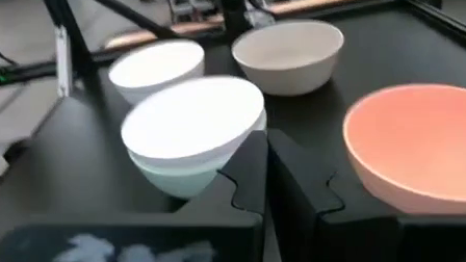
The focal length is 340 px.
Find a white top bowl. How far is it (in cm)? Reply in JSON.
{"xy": [184, 127], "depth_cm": 39.1}
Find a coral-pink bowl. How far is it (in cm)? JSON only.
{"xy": [452, 155], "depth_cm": 32.6}
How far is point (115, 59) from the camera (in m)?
0.758
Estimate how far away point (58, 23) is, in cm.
69.9
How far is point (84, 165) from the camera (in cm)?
45.6
